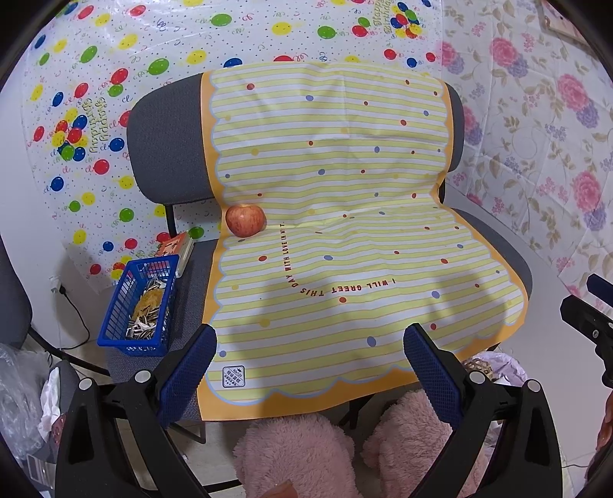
<question>How wide does the red apple measure? A rough figure will do. Spell it out.</question>
<answer>three inches</answer>
<question>Who is nearer to the camera, the blue basket or the red apple?</question>
<answer>the blue basket</answer>
<question>what is distance of the yellow striped cloth to the camera
A rough figure will do. Spell it out.</question>
<answer>eighteen inches</answer>
<question>Along the viewing direction, how far away is the small book located at (182, 244)? A rough figure will do. Spell it out.</question>
<answer>sixteen inches</answer>
